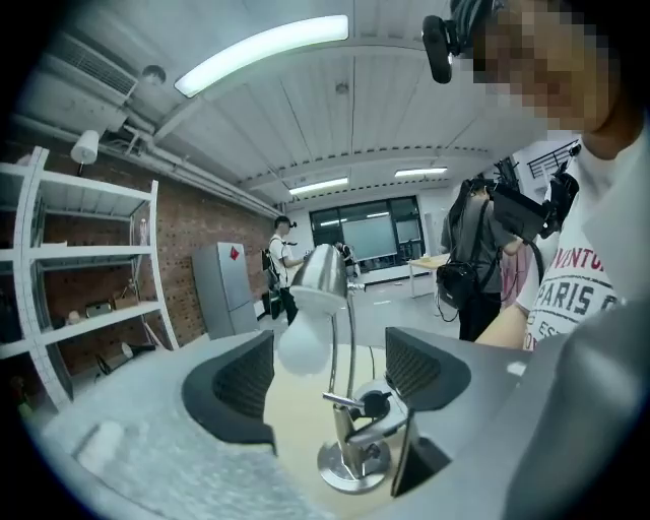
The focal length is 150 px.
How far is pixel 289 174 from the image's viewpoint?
235.0 cm

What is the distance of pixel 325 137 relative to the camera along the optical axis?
5.710ft

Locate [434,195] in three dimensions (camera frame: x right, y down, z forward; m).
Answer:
(3.113, -1.799, 3.589)

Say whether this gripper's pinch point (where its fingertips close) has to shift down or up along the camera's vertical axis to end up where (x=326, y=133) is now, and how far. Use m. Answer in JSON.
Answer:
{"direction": "up", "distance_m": 1.697}

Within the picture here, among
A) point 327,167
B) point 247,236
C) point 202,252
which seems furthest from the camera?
point 247,236

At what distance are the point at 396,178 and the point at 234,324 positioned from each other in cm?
431.1

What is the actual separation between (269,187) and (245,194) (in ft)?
2.51

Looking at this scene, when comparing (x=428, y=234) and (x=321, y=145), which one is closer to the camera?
(x=321, y=145)

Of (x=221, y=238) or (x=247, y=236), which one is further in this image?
(x=247, y=236)

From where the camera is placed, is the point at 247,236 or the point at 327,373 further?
the point at 247,236

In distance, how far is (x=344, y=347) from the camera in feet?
2.01

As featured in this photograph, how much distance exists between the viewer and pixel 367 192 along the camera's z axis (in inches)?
149.28

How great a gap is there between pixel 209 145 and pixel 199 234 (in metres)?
1.17

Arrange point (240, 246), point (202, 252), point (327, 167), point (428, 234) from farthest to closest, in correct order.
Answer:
point (428, 234) > point (327, 167) > point (240, 246) > point (202, 252)

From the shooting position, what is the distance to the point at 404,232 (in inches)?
153.40

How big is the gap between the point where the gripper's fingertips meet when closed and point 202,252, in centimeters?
199.3

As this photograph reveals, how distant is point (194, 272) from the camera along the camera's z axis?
1526 millimetres

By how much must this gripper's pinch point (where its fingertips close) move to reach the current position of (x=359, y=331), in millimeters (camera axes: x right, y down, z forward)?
(466, 939, 1822)

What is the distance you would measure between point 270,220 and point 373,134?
3.18 meters

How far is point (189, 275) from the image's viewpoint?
4.958 ft

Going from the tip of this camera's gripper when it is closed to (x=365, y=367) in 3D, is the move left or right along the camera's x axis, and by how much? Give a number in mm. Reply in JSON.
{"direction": "right", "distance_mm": 137}

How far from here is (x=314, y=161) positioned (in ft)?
7.48

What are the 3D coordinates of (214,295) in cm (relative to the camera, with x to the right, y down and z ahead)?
(-124.5, 41.3, 149.6)

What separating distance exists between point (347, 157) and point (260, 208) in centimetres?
205.4

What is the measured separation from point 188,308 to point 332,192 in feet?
12.55

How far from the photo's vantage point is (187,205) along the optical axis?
1540mm

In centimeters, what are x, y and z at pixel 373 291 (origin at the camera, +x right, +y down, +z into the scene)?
(115.3, 78.2, 344.9)
